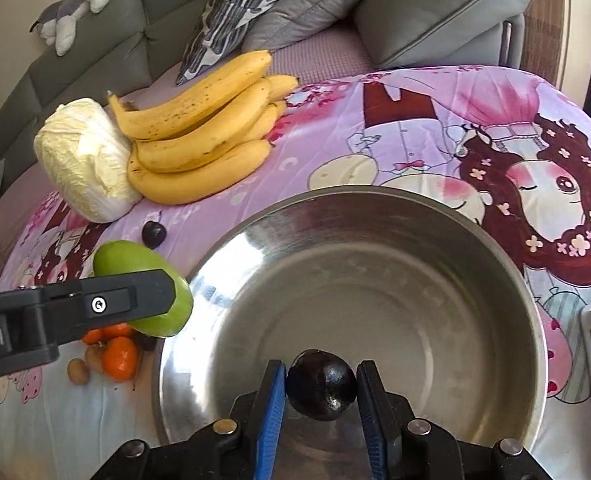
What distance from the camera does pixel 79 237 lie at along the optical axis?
38.9 centimetres

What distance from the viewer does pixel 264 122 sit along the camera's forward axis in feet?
1.099

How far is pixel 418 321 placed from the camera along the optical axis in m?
0.178

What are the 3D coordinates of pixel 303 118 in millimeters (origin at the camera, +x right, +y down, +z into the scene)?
(8, -149, 358)

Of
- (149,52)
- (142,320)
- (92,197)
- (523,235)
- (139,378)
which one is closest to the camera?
(142,320)

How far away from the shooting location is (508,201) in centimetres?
19.8

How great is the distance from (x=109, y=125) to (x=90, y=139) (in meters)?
0.034

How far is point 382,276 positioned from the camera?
0.667ft

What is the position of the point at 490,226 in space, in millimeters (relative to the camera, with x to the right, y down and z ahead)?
(140, -14, 192)

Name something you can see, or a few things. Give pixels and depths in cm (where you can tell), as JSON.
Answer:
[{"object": "pink cartoon-print cloth", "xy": [438, 134], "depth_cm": 27.1}, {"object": "grey sofa", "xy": [76, 69]}, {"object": "dark plum", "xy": [322, 390], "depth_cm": 10.3}]

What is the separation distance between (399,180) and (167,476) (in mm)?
241

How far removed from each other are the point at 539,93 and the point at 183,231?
458 mm

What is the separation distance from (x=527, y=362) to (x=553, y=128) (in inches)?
10.48

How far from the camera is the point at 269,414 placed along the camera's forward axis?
0.083 meters

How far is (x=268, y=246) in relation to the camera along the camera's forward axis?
0.230 m

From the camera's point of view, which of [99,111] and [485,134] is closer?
[485,134]

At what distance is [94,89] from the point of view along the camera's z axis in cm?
99.8

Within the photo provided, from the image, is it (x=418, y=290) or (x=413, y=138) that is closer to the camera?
(x=418, y=290)
